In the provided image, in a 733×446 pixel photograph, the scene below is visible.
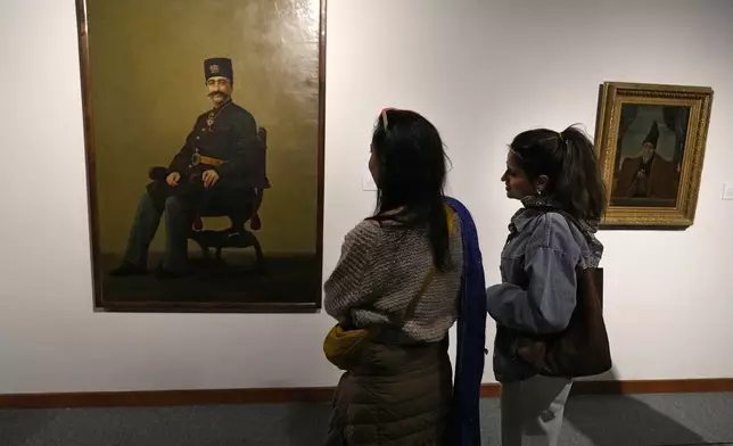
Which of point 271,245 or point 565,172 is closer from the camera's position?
point 565,172

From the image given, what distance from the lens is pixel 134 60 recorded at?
6.70 ft

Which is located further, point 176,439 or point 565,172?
point 176,439

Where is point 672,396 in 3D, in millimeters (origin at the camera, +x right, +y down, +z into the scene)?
(1705, 968, 2580)

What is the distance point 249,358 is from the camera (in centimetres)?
234

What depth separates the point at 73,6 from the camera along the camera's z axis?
1.99 m

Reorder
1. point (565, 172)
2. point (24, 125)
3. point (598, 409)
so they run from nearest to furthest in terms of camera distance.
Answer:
point (565, 172), point (24, 125), point (598, 409)

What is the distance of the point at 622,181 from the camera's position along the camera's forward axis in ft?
7.77

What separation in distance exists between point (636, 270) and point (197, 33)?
2488 mm

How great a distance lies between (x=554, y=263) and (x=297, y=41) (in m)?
1.50

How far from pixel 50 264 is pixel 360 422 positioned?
1802 mm

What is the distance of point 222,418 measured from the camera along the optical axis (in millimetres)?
2242

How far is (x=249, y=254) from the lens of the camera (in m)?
2.24

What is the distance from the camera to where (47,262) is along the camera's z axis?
217cm

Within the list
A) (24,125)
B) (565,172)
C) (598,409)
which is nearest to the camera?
(565,172)

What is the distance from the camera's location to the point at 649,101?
7.52 feet

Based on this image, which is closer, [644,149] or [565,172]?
[565,172]

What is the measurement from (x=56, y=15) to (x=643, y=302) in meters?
3.18

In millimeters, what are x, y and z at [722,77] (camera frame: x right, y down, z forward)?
(1810, -739, 2354)

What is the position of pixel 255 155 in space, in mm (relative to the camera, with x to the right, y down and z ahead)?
(-517, -316, 2154)

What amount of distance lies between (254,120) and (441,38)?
95 centimetres

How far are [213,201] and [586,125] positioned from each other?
6.14 feet

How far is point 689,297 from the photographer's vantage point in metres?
2.54
